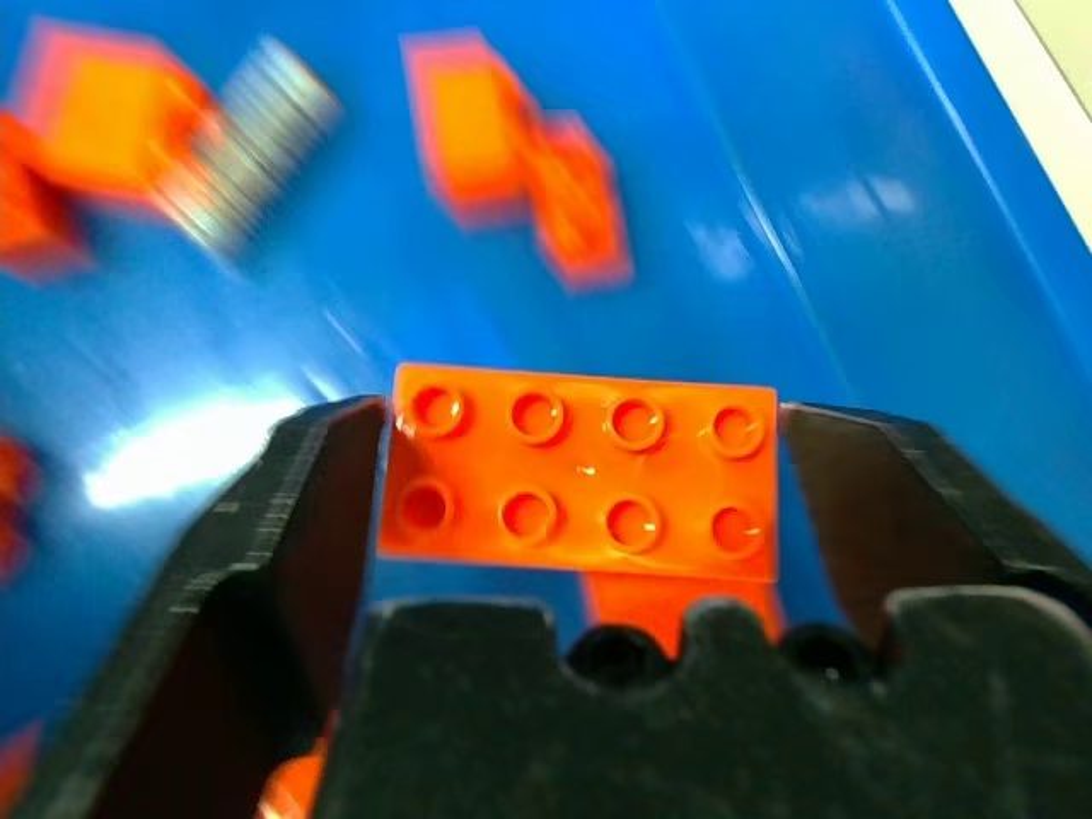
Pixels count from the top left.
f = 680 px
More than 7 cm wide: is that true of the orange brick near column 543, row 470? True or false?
False

